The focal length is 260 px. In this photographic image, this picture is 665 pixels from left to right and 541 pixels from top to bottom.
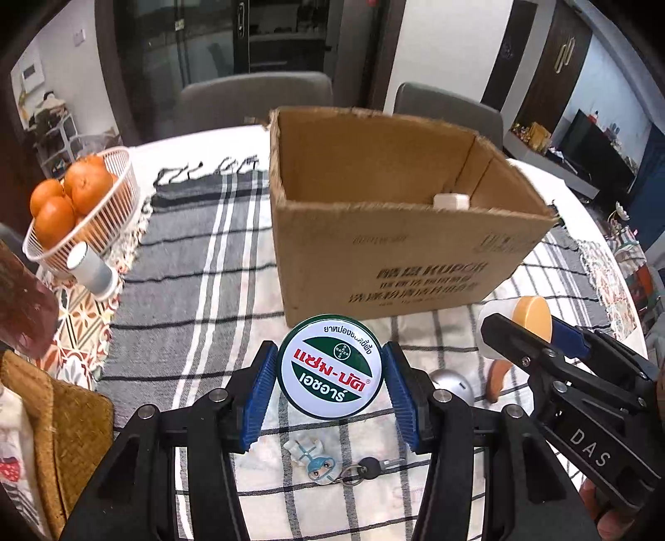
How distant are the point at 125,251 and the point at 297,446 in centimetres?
33.0

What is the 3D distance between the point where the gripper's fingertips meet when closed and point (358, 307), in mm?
95

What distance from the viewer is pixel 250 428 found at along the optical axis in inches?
2.83

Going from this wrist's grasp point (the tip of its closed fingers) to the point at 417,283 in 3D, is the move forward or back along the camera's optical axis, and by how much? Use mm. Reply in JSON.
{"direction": "forward", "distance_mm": 66}

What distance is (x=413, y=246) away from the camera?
0.497ft

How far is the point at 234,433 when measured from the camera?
65 millimetres

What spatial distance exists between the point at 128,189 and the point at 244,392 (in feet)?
1.280

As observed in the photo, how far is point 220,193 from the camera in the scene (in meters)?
0.340

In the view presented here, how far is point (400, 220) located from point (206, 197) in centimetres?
31.5

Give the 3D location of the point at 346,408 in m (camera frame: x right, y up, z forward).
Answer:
(0.007, -0.055, 0.102)

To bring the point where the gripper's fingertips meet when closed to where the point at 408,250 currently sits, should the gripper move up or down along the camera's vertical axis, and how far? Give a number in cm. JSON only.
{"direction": "up", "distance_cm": 5.5}

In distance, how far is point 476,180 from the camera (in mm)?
250

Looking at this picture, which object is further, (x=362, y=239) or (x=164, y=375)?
(x=164, y=375)

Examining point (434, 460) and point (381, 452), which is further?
point (381, 452)

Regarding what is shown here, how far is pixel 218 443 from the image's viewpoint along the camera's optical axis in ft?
0.186

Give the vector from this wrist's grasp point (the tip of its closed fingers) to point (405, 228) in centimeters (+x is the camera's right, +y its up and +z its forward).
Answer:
(4.2, 6.5, 0.4)

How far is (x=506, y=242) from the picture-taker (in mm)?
161

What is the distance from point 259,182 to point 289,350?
32.1cm

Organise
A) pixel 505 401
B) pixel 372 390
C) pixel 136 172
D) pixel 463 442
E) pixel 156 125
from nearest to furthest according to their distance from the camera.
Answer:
pixel 463 442
pixel 372 390
pixel 505 401
pixel 136 172
pixel 156 125

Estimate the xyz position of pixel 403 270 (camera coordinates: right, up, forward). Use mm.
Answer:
(52, 9, 175)

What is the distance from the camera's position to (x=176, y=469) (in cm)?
15.8

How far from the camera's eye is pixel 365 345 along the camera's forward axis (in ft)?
0.357

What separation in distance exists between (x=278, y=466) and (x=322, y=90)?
2.059 feet

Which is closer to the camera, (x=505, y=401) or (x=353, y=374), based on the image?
(x=353, y=374)

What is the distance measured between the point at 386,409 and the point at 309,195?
0.240 metres

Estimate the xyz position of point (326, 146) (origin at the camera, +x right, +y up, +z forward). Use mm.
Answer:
(-4, 135, 228)

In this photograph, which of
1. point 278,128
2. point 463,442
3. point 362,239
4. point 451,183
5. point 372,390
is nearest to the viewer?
point 463,442
